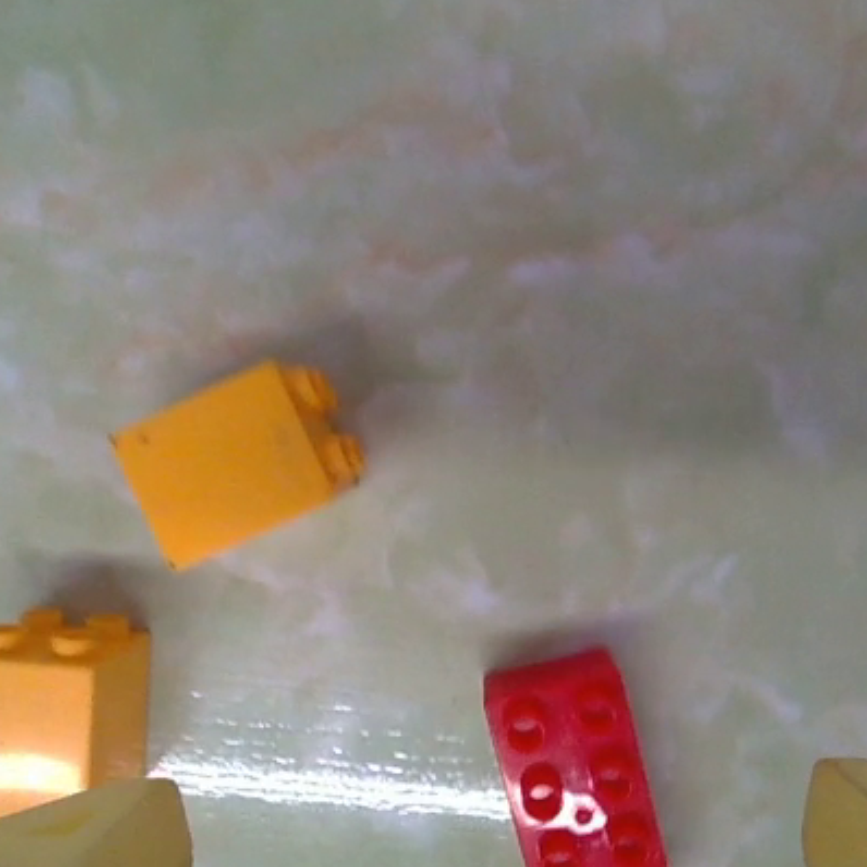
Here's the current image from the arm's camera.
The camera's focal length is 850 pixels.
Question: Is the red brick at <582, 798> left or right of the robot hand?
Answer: right

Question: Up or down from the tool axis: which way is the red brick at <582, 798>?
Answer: down

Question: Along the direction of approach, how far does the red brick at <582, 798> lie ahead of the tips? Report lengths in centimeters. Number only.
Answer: 7.5

